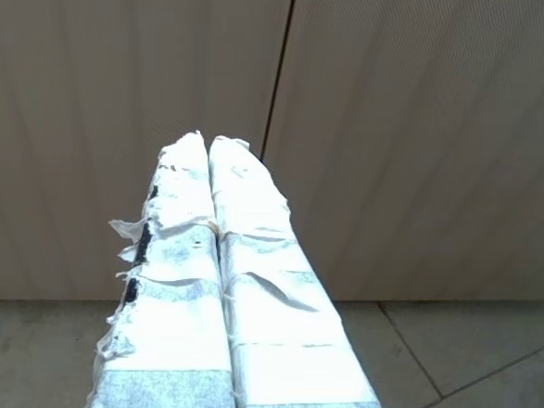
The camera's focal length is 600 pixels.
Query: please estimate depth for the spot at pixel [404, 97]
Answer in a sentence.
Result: The depth at the spot at pixel [404, 97] is 18.1 inches.
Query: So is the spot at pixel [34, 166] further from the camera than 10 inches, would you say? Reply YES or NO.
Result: YES
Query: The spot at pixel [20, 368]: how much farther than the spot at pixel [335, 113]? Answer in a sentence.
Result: Taking the spot at pixel [335, 113] as the reference, the spot at pixel [20, 368] is farther away by 9.4 inches.
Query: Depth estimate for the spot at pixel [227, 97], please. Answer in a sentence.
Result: Measured from the camera, the spot at pixel [227, 97] is 17.3 inches away.
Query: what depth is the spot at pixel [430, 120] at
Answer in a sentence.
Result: In this image, the depth of the spot at pixel [430, 120] is roughly 19.1 inches.
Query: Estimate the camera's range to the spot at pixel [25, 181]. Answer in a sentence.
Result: Relative to the camera, the spot at pixel [25, 181] sits at a depth of 19.6 inches.
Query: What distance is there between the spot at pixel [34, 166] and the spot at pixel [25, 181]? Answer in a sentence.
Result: In the real scene, the spot at pixel [34, 166] and the spot at pixel [25, 181] are separated by 1.0 inches, point to point.
